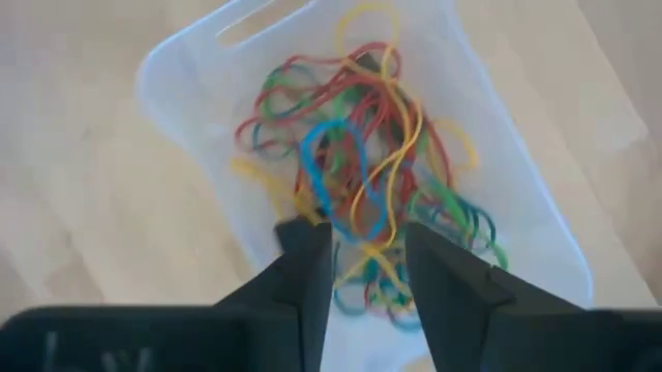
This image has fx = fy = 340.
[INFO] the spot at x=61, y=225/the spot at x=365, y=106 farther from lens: the spot at x=61, y=225
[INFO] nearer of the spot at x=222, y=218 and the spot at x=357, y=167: the spot at x=357, y=167
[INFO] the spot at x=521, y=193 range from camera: 21.7 cm
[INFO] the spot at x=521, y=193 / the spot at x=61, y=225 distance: 31.6 cm
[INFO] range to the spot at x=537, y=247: 21.8 cm
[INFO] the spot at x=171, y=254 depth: 23.1 cm
